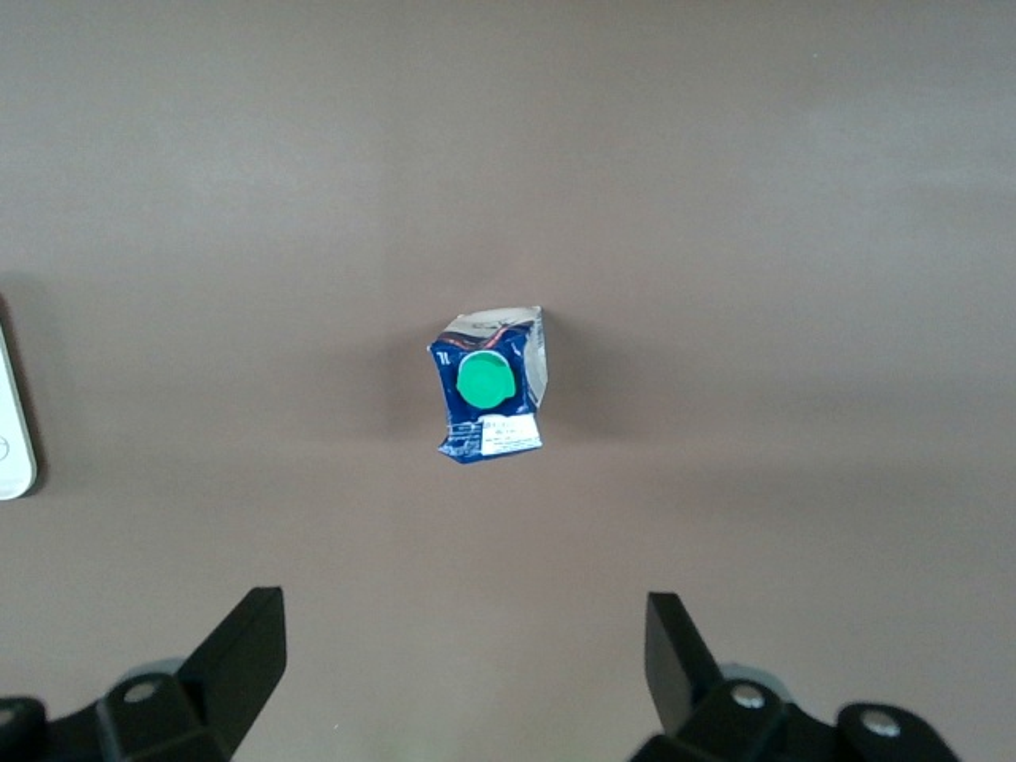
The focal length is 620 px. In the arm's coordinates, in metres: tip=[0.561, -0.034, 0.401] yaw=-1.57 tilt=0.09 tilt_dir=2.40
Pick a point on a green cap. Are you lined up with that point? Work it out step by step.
Green cap: at (484, 381)
Going straight down, the gripper lands at: (510, 422)
Offset right in the image ~ -0.015 m
Offset up in the image ~ 0.025 m
Image right, in the arm's axes = (cos(yaw), sin(yaw)) = (cos(-1.57), sin(-1.57)) = (0.001, -1.000)
Image up, in the arm's axes = (-sin(yaw), cos(yaw)) = (1.000, 0.001)
Move = offset right * image right + offset up * image up = -0.015 * (0.001, -1.000) + 0.025 * (1.000, 0.001) = (0.025, 0.015) m
Target = tip + move = (0.561, -0.034) + (0.025, 0.015) = (0.586, -0.019) m
Length of the move = sqrt(0.025**2 + 0.015**2) = 0.029 m
Lined up (within 0.02 m)? 0.029 >= 0.02, so no
